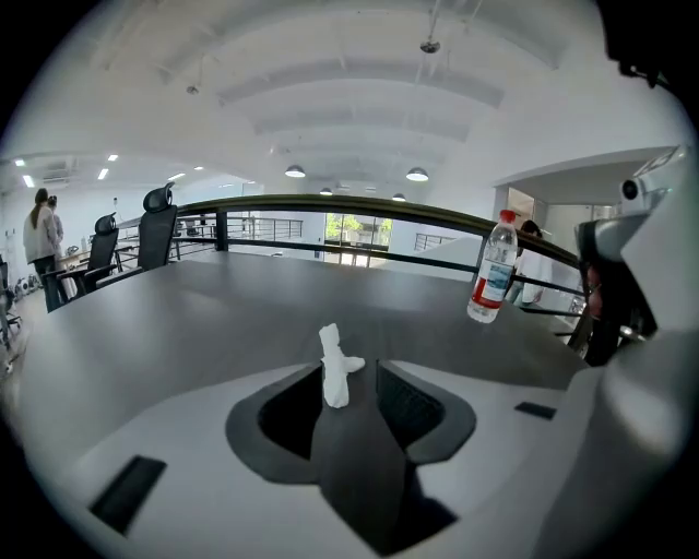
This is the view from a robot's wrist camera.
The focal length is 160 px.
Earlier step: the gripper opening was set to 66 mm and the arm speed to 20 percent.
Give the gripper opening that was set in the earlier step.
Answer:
66 mm
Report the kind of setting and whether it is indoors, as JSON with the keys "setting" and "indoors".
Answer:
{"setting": "open office-like room", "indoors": true}
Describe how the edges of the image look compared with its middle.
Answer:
The corners are black and the view is curved, as if taken through a fisheye lens.
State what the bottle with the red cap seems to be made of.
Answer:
It seems to be made of clear plastic.
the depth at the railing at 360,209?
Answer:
2.1 ft
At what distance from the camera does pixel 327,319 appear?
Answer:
0.9 ft
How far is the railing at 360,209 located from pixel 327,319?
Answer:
1.7 ft
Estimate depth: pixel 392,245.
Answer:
20.5 ft
